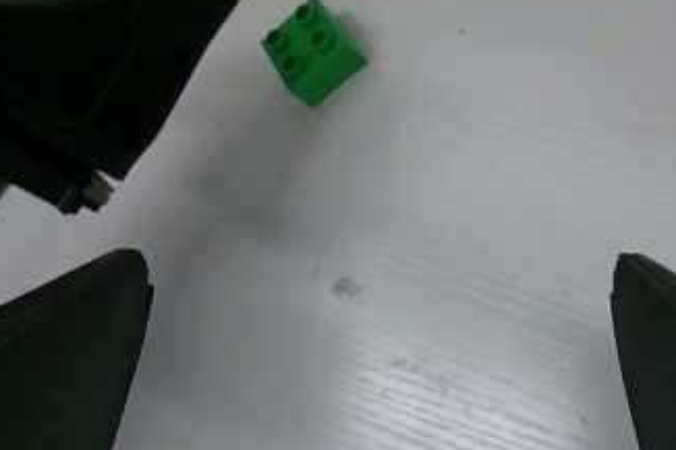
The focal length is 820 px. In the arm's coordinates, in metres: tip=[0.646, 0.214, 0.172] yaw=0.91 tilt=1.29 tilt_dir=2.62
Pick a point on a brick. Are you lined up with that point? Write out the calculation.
Brick: pixel (314, 52)
Where the gripper would land if lowered vertically: (579, 374)
Gap right in the image: about -0.095 m
Gap up in the image: about 0.132 m
Image right, in the arm's axes = (cos(yaw), sin(yaw)) = (cos(0.91), sin(0.91)) = (0.614, 0.790)
Image up, in the arm's axes = (-sin(yaw), cos(yaw)) = (-0.790, 0.614)
Move = gap right * image right + gap up * image up = -0.095 * (0.614, 0.790) + 0.132 * (-0.790, 0.614) = (-0.163, 0.006) m
New position = tip + move = (0.646, 0.214) + (-0.163, 0.006) = (0.483, 0.220) m
Distance to move = sqrt((-0.163)^2 + 0.006^2) = 0.163 m
Lined up (within 0.02 m)? 0.163 >= 0.02, so no
